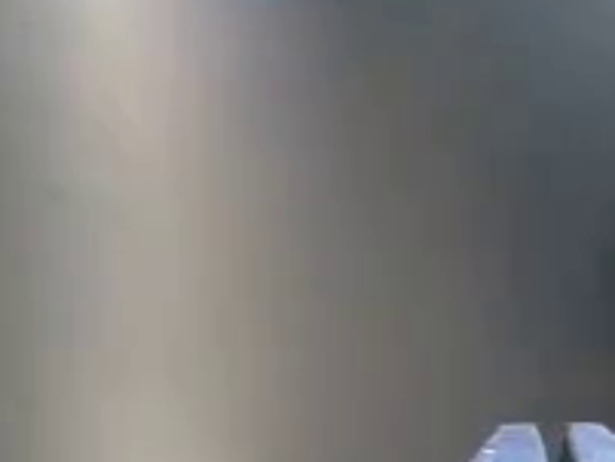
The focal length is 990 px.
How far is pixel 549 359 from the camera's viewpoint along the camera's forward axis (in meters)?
0.271

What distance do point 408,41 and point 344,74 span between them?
0.023 metres

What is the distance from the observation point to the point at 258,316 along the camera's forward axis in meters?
0.276

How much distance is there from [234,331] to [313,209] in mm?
42

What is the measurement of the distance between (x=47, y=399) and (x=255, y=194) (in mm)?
78

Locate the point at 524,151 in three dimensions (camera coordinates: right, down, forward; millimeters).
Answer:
(66, -24, 295)

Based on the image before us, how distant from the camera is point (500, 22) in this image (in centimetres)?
31.1

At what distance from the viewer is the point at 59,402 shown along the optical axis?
268 mm

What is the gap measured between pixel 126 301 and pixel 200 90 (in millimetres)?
66

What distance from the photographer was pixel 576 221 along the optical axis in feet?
0.939

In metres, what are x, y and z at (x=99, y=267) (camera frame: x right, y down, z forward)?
(-0.054, 0.011, 0.281)

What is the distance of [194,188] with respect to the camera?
290 millimetres

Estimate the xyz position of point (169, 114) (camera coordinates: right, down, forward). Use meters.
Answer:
(-0.037, -0.032, 0.298)

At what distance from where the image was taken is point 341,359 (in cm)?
27.2

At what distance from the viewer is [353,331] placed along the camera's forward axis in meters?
0.274

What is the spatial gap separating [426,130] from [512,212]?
36mm

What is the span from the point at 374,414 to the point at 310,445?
0.019 m

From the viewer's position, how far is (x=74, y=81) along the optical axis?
302 millimetres
